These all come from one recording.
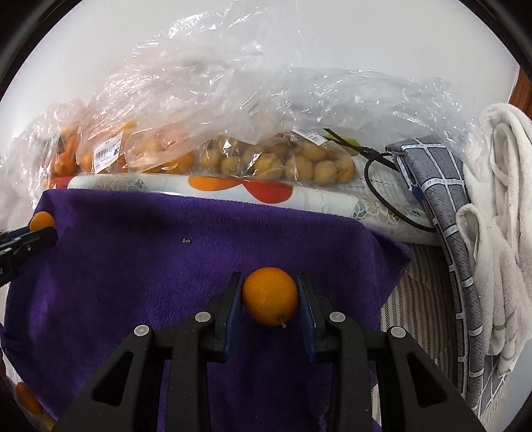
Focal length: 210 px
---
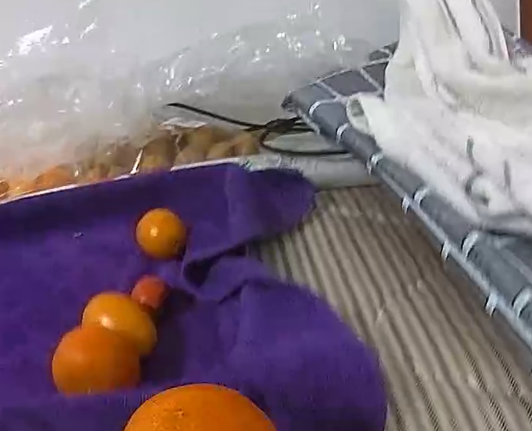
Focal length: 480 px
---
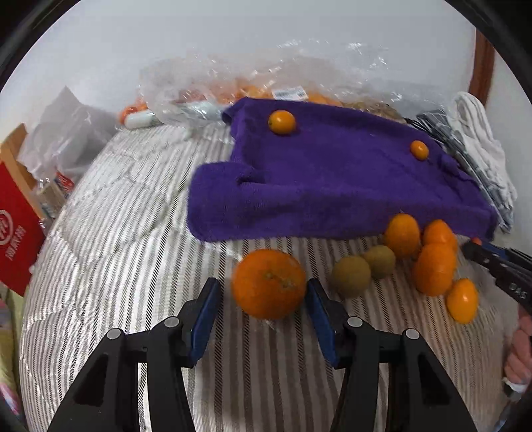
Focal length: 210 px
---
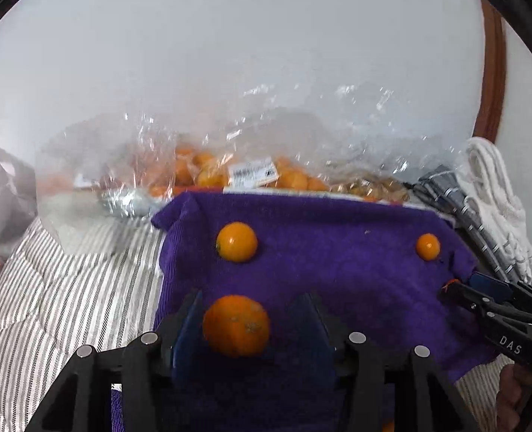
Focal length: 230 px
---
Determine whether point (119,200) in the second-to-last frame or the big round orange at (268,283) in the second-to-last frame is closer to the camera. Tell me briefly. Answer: The big round orange at (268,283) in the second-to-last frame is nearer.
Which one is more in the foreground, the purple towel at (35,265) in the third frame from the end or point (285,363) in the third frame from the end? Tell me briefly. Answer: The nearer one is point (285,363) in the third frame from the end.
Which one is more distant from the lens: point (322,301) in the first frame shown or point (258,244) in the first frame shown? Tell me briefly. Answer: Point (258,244) in the first frame shown is the more distant one.
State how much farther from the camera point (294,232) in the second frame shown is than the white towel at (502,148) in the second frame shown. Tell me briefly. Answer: Estimated 3.1 inches.
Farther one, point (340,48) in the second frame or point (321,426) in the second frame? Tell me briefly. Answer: Point (340,48) in the second frame lies farther out.
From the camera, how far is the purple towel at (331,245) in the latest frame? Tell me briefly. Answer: The camera is 9.0 inches from the purple towel at (331,245) in the latest frame.
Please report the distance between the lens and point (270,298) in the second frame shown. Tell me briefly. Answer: Maybe 8.2 inches.
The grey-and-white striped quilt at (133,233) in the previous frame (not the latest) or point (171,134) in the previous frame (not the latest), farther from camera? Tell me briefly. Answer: Point (171,134) in the previous frame (not the latest) is the more distant one.
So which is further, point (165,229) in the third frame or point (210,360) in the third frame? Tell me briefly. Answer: I'd go with point (165,229) in the third frame.
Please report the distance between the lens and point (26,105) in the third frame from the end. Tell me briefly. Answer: Approximately 16.3 inches.
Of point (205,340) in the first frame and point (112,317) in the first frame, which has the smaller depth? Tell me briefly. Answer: I'd say point (205,340) in the first frame.
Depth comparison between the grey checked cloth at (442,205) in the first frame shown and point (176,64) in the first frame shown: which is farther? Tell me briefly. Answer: That would be point (176,64) in the first frame shown.
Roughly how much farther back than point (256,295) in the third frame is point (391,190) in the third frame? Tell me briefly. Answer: Close to 3.5 inches.
